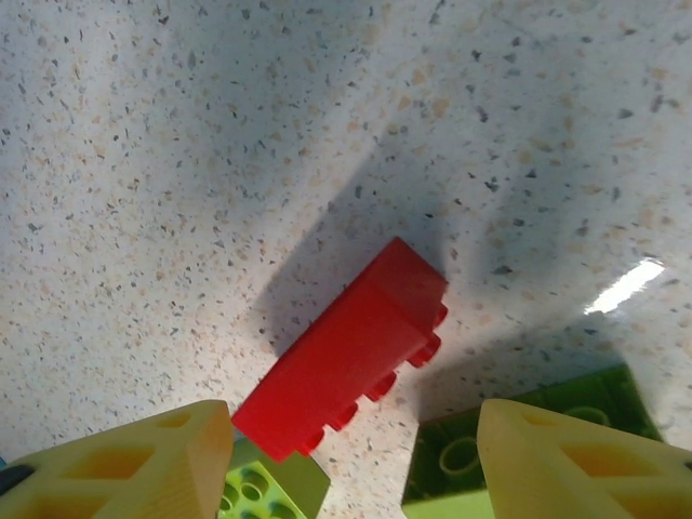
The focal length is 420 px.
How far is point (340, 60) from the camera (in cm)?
10.4
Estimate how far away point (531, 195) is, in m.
0.102
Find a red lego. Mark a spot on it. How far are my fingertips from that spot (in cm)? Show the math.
Where the fingertips would meet: pixel (353, 421), depth: about 9.3 cm
Red lego: pixel (378, 324), depth: about 9.2 cm
Ahead = object depth - fingertip depth = 9.2 - 9.3 = -0.1 cm
Right of the fingertips: about 0.5 cm
Down from the fingertips: about -2.1 cm
Total distance = sqrt(ahead^2 + right^2 + down^2) = sqrt((-0.1)^2 + 0.5^2 + (-2.1)^2) = 2.2 cm
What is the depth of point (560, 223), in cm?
10.2
